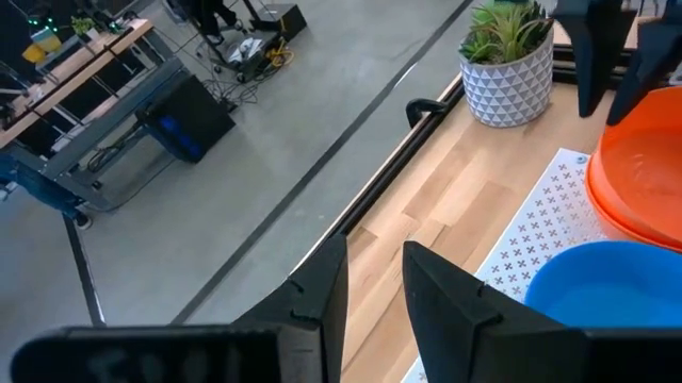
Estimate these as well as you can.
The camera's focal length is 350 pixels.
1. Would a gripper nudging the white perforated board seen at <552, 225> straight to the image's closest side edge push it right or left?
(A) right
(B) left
(A) right
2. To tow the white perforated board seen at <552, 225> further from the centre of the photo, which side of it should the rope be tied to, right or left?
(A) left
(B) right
(B) right
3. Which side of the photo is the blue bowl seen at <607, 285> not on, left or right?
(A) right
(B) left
(B) left
